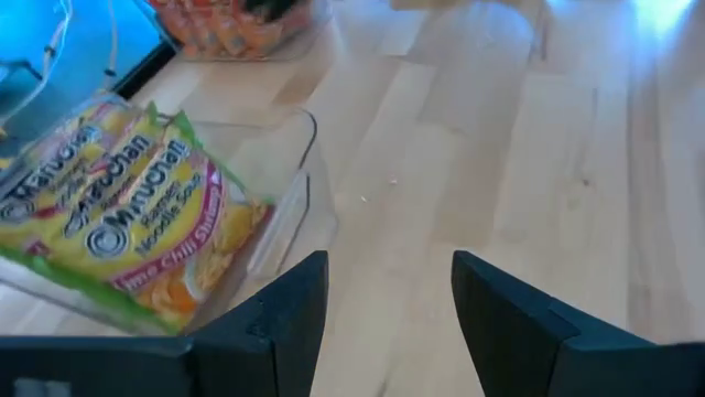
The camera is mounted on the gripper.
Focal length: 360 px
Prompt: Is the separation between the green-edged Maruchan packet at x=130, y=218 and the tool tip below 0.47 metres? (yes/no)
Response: Yes.

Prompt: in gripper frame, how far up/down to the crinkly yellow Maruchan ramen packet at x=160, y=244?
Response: 0.051 metres down.

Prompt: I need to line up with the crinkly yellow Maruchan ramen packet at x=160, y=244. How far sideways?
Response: 0.140 metres left.

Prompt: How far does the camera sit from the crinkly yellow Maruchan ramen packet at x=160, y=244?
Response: 0.234 metres.

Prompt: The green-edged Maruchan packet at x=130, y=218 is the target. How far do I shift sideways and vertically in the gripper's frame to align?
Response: 0.156 metres left / 0.032 metres down.

